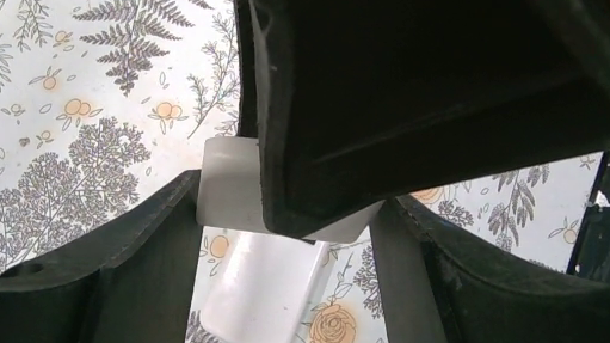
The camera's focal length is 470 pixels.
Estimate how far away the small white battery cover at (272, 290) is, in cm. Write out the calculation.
Physical size ≈ 5.3 cm
Endpoints: (221, 266), (306, 307)
Apparent size = √((306 − 221)² + (307 − 266)²) = 94 px
Distance = focal length × physical size ÷ apparent size = 470 × 5.3 ÷ 94 = 26.5 cm
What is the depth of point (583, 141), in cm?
7.3
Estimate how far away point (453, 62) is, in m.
0.071
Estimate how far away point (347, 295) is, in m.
0.277
